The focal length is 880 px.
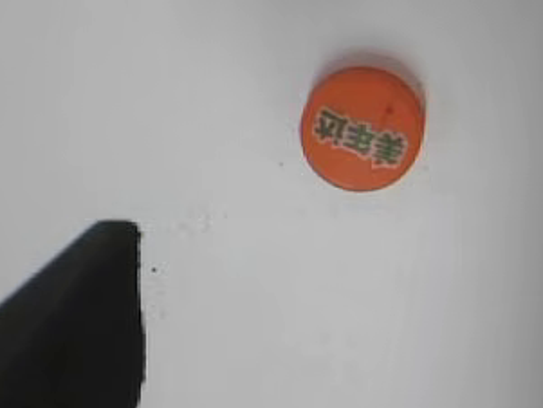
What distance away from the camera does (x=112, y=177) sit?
0.229m

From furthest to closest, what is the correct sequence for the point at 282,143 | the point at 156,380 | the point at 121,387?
the point at 156,380
the point at 282,143
the point at 121,387

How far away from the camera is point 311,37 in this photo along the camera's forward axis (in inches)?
8.13

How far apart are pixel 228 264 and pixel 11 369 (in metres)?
0.144

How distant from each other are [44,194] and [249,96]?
59 millimetres

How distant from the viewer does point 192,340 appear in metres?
0.241

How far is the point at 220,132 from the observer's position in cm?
21.9

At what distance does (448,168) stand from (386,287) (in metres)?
0.035

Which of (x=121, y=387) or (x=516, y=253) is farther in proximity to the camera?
(x=516, y=253)

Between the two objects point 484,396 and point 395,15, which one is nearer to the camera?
point 395,15

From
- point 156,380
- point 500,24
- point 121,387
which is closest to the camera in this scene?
point 121,387

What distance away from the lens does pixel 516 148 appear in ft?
0.678

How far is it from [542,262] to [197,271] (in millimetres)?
87

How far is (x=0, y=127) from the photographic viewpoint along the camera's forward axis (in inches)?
9.04

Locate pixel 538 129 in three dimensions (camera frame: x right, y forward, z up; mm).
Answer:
(63, 204, 17)

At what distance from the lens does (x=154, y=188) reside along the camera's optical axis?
0.228m

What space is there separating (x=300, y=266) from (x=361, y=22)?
64 millimetres

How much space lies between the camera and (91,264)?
106 millimetres

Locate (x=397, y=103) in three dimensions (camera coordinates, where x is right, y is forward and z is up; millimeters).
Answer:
(28, 198, 22)

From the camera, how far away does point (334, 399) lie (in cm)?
23.9

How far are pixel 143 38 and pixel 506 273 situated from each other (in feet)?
0.346

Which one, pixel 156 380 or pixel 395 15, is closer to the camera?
pixel 395 15

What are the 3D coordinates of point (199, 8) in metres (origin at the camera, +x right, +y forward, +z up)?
(-0.017, 0.209, 0.046)
